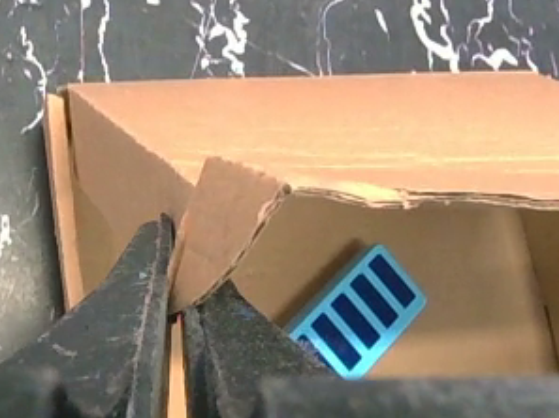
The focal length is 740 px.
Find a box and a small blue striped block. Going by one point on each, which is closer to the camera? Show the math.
Box: pixel (477, 174), depth ≈ 12.9 cm
Small blue striped block: pixel (347, 328), depth ≈ 25.2 cm
Compare the depths: 12.9 < 25.2
Answer: box
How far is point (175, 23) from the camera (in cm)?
29.0
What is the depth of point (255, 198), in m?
0.101
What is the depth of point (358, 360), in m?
0.250
